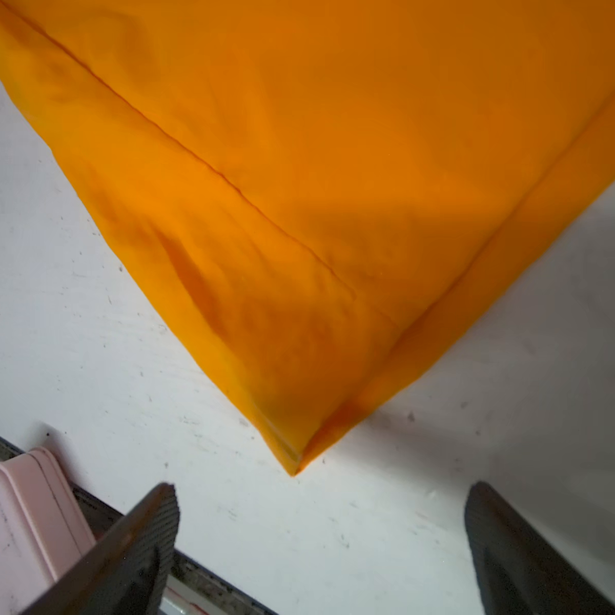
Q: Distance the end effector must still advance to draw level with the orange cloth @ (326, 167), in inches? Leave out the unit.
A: 2
